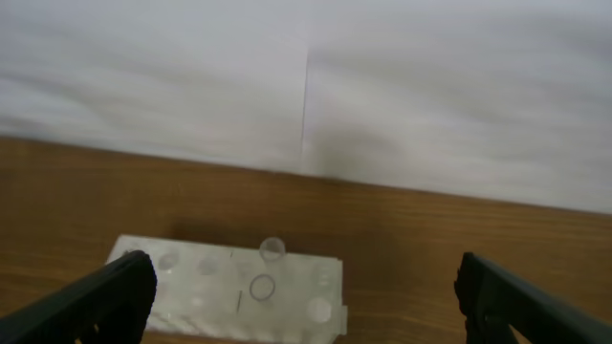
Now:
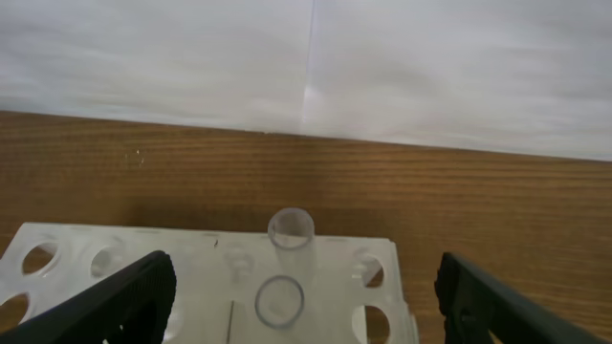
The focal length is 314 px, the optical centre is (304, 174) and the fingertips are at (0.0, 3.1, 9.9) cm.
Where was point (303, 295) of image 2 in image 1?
[275, 285]
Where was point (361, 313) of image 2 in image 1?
[315, 302]
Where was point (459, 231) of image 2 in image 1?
[414, 257]
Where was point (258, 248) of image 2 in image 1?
[256, 259]
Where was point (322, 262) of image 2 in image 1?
[292, 270]
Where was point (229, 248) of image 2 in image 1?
[239, 259]
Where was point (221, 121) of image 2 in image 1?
[240, 162]
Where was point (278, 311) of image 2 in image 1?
[261, 293]
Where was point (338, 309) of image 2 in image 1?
[299, 297]
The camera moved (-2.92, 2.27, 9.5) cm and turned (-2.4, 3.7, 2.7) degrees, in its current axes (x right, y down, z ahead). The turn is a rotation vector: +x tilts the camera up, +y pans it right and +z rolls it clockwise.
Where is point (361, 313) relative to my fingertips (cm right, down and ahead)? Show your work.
Match in image 1: (315, 302)
Lens distortion: small
With the camera's turn undone = (315, 302) rotated by (2.4, -3.7, -2.7) degrees = (300, 287)
Disparity in x = 300 - 361 = -61 px
Pixels from centre = 300 - 304 = -4 px
Depth = (focal length × move right - pixels from centre × move ahead) / disparity = (314 × (-2.92) - (-4) × 9.5) / (-61) = (-916.88 - (-38)) / (-61) = -878.88 / (-61) = 14.4 cm
Right of the camera = (x - centre x) × depth / focal length = (361 - 304) × 14.4 / 314 = 2.6 cm
Down from the camera = (y - centre y) × depth / focal length = (313 - 174) × 14.4 / 314 = 6.4 cm
Offset = (right, down, depth) - fingertips = (2.6, 6.4, 14.4) - (0.0, 3.1, 9.9) = (2.6, 3.3, 4.5) cm
Between the fingers? no
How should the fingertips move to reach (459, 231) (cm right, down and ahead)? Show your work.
Match in image 1: (414, 257)
Lens distortion: small
With the camera's turn undone = (414, 257) rotated by (2.4, -3.7, -2.7) degrees = (394, 237)
Disparity in x = 394 - 459 = -65 px
Pixels from centre = 394 - 304 = 90 px
Depth = (focal length × move right - pixels from centre × move ahead) / disparity = (314 × (-2.92) - 90 × 9.5) / (-65) = (-916.88 - 855) / (-65) = -1771.88 / (-65) = 27.3 cm
Right of the camera = (x - centre x) × depth / focal length = (459 - 304) × 27.3 / 314 = 13.5 cm
Down from the camera = (y - centre y) × depth / focal length = (231 - 174) × 27.3 / 314 = 5.0 cm
Offset = (right, down, depth) - fingertips = (13.5, 5.0, 27.3) - (0.0, 3.1, 9.9) = (13.5, 1.9, 17.4) cm
Between the fingers? no
